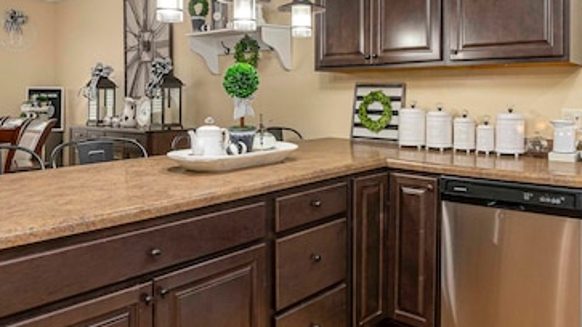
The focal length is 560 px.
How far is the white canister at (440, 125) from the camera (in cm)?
313.9
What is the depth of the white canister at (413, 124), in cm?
326.6
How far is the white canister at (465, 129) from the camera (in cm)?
304.3
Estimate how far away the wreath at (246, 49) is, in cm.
411.3
